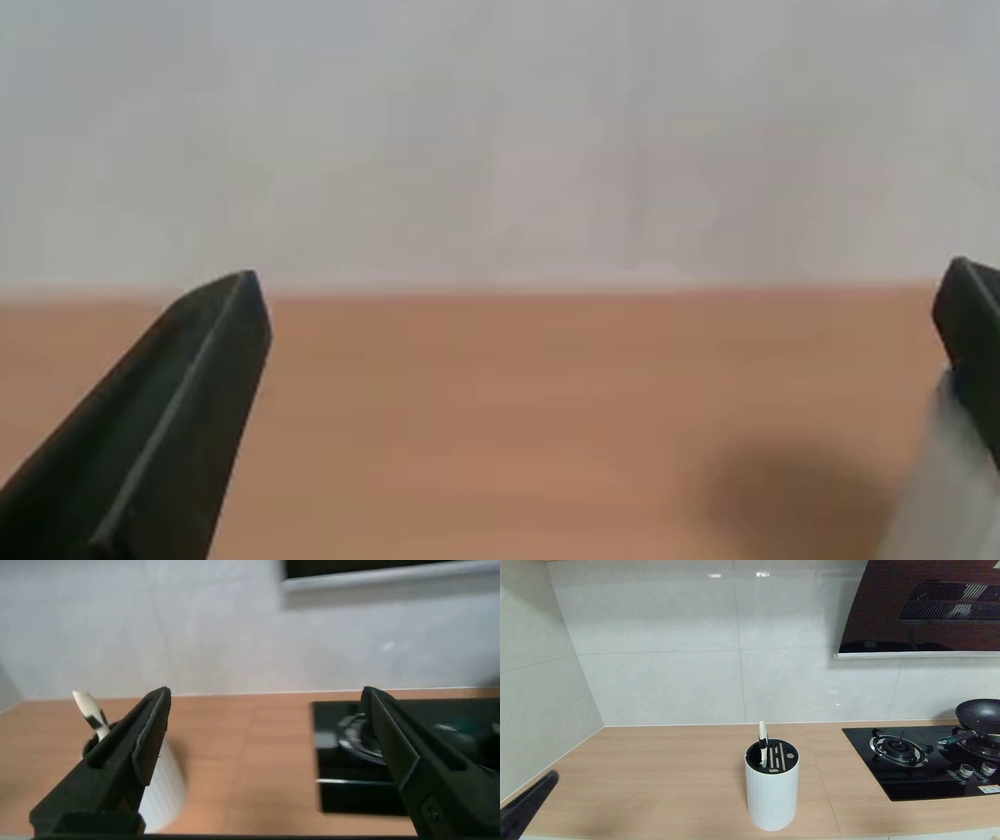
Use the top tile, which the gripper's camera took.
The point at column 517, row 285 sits 91.4 centimeters from the camera.
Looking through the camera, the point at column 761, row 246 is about 94.2 centimeters away.
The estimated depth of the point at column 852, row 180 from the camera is 91.1 centimeters.
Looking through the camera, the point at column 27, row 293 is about 87.5 centimeters away.
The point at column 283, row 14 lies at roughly 79.9 centimeters from the camera.
